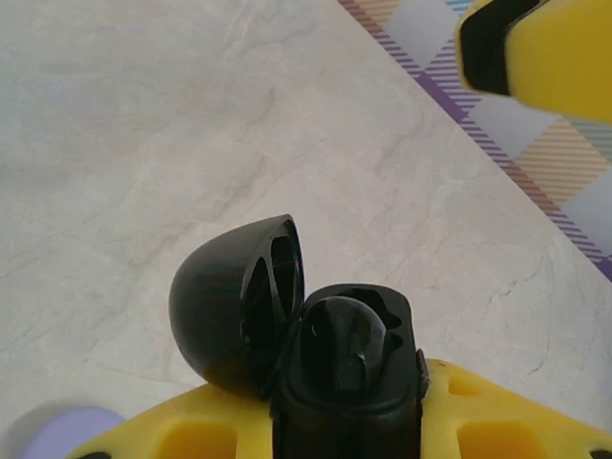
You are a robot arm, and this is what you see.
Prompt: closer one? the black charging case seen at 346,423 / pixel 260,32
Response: black charging case seen at 346,423

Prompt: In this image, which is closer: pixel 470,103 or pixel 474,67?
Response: pixel 474,67

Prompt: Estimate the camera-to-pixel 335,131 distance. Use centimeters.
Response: 49.9

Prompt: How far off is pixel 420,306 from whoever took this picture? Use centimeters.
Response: 41.3

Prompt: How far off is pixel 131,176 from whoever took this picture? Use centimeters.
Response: 35.2

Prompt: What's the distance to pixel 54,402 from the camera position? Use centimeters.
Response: 25.6

